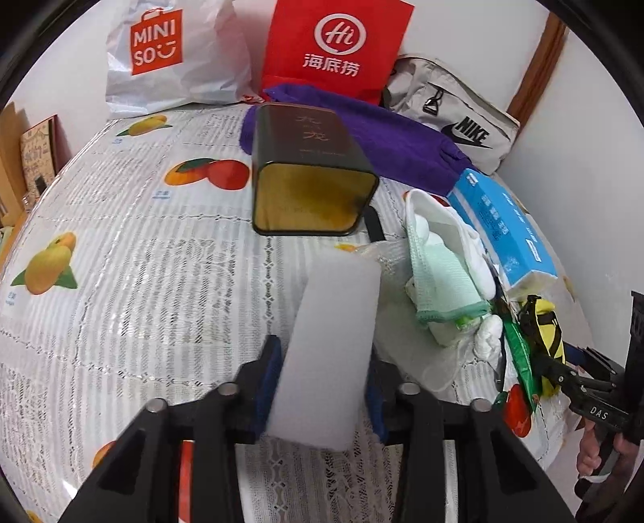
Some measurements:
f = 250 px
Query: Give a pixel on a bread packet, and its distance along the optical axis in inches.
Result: Not visible
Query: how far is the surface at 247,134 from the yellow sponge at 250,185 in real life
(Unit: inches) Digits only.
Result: Not visible
